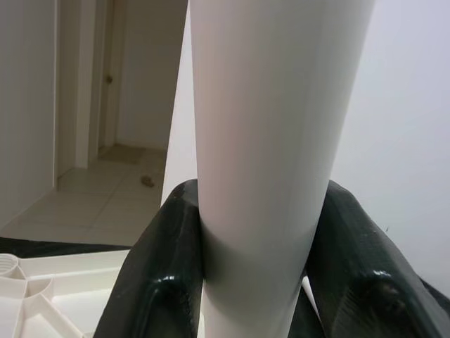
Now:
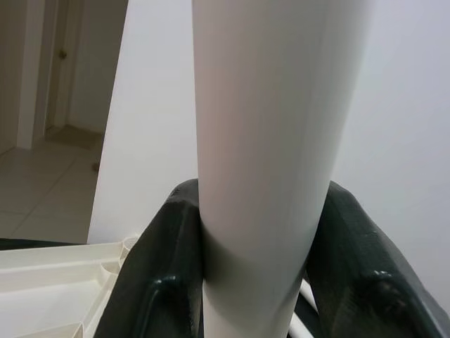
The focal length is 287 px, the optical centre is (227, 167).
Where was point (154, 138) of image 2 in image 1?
hidden
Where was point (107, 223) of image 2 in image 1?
hidden
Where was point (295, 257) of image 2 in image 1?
on the gripper
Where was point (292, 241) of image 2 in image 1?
on the gripper
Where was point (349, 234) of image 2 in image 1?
on the gripper
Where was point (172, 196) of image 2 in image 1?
on the gripper
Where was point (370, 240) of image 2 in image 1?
on the gripper
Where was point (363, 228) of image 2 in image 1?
on the gripper
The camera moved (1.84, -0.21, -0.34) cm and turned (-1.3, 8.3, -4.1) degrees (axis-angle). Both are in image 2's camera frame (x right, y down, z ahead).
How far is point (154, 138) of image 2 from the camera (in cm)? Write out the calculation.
In image 1: hidden, so can't triangulate
Estimated depth ≈ 50.5 cm
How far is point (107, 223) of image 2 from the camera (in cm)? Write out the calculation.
In image 1: hidden, so can't triangulate
Estimated depth ≈ 50.5 cm
